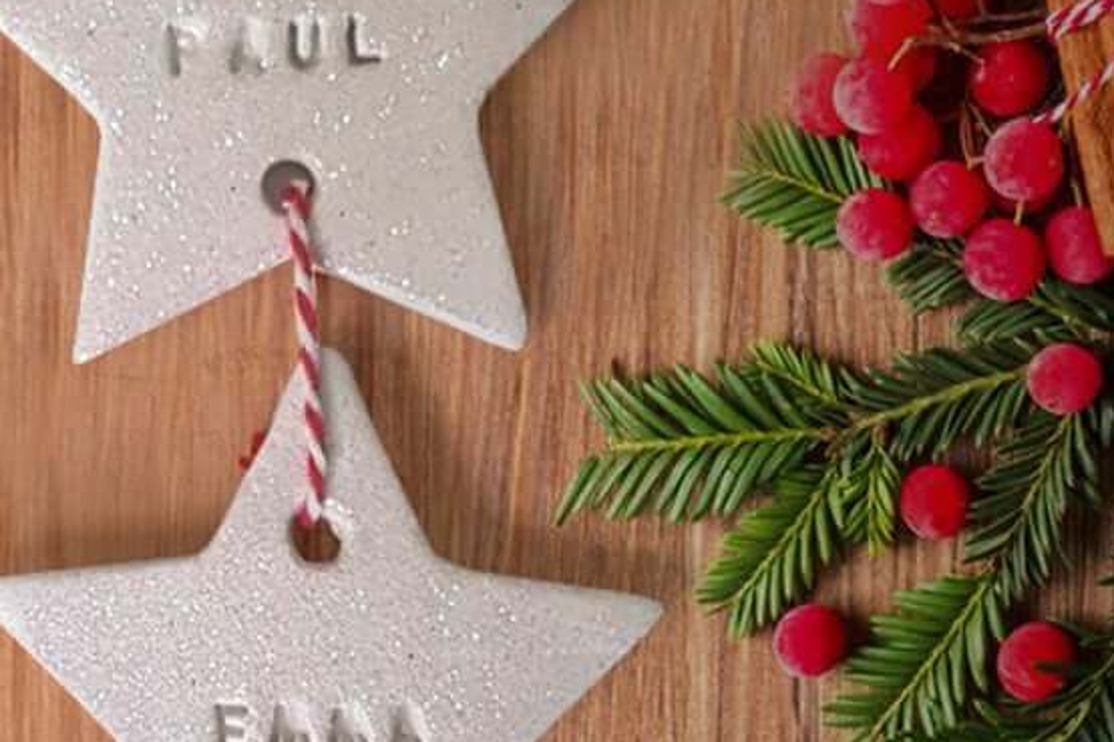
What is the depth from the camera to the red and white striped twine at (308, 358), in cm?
36.0
